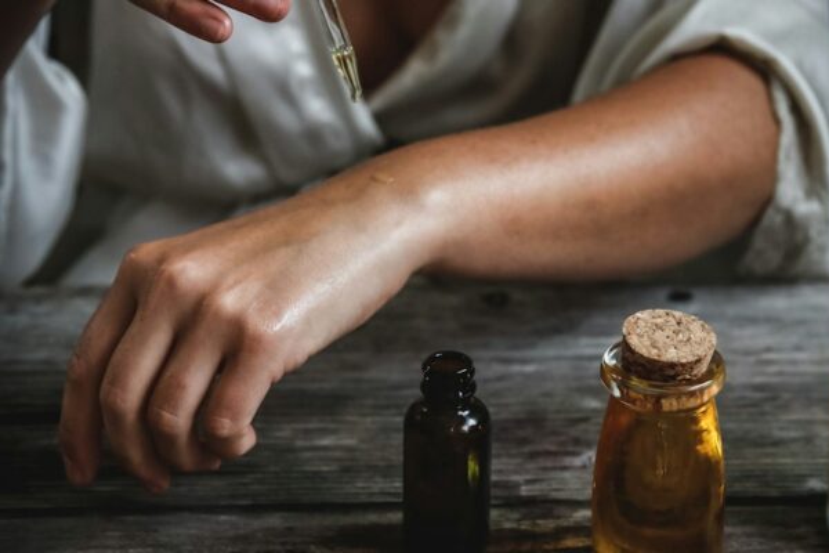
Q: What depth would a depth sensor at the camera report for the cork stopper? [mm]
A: 565 mm
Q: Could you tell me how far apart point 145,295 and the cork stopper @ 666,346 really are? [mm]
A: 192 mm
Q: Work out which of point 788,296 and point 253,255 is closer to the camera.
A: point 253,255
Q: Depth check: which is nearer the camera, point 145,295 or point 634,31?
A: point 145,295
